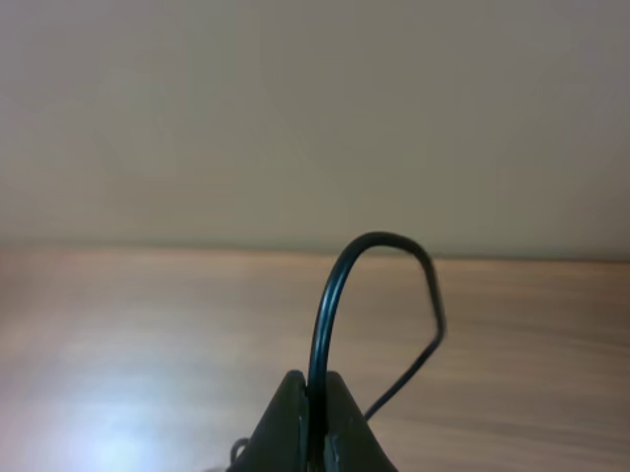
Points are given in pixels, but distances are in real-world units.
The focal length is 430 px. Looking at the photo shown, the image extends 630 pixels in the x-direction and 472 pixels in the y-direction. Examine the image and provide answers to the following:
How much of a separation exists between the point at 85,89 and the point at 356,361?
45.3cm

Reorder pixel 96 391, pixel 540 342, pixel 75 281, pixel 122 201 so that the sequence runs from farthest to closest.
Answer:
pixel 75 281 → pixel 122 201 → pixel 96 391 → pixel 540 342

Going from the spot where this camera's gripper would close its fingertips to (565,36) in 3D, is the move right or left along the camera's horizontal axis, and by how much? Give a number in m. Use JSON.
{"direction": "right", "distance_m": 0.221}

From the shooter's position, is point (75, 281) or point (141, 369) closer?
point (141, 369)

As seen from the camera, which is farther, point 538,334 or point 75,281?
point 75,281

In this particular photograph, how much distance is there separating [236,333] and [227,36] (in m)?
0.367

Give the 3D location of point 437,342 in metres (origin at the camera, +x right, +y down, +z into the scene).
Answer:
(0.153, 0.133, 0.528)

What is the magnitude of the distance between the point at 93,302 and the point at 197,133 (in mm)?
326

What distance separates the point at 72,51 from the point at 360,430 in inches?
20.47

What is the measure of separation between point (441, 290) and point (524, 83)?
0.281m

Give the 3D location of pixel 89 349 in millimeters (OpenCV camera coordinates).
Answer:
(-314, 159, 591)

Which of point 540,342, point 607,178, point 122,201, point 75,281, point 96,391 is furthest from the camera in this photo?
point 75,281

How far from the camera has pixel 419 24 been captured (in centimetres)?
38.2

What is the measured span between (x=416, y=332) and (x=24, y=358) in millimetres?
544

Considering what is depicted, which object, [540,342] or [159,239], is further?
[159,239]

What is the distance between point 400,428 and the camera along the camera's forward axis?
0.470m

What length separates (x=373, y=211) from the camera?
574 mm

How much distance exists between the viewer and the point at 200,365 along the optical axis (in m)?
0.553

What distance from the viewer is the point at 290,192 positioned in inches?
22.34

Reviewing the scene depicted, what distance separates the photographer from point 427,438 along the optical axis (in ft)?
1.506

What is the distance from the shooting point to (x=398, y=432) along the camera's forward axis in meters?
0.467

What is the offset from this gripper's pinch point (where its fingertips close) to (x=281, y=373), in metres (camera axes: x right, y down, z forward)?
(-0.041, 0.137, 0.436)

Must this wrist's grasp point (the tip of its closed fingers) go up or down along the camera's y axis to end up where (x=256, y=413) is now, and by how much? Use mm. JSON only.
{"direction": "down", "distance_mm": 175}

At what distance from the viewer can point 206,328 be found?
0.588 m

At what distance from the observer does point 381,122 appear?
46.7cm

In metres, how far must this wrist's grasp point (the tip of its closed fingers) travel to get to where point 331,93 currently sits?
0.400

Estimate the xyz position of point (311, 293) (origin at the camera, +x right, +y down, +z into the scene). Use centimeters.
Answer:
(-0.4, 8.1, 60.3)
